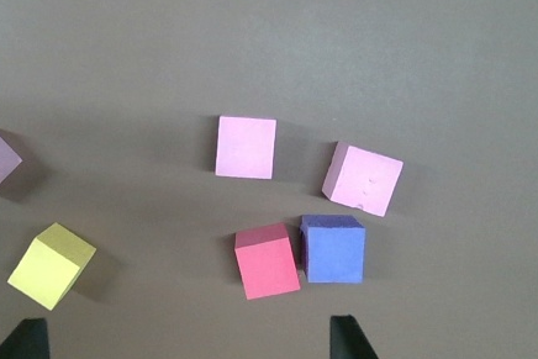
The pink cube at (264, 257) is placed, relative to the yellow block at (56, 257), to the right in this shot.
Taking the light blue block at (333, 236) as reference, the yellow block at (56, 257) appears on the left side in the photo.
